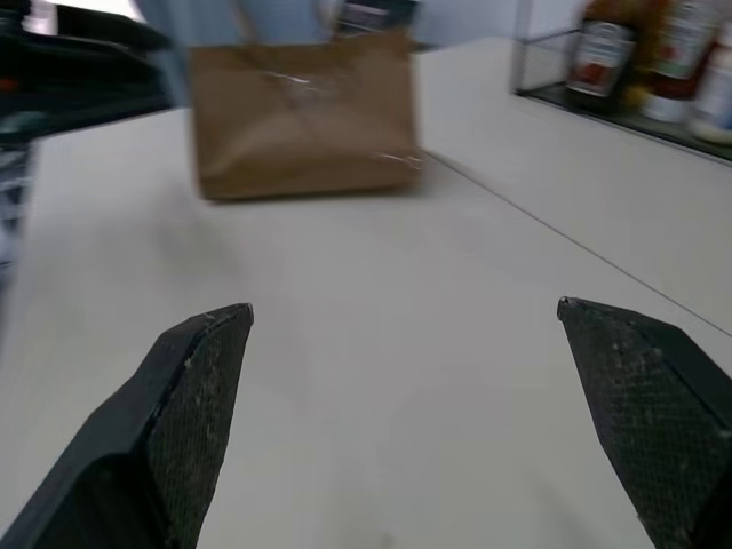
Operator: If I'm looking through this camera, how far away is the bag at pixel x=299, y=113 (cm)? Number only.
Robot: 38.0
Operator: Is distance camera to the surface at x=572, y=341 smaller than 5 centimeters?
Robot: nope
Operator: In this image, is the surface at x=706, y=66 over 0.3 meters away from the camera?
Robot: yep
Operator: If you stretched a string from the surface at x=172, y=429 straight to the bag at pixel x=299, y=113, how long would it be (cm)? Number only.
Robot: 35.5
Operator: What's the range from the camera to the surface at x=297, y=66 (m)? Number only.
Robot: 0.380
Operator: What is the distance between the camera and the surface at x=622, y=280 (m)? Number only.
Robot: 0.296
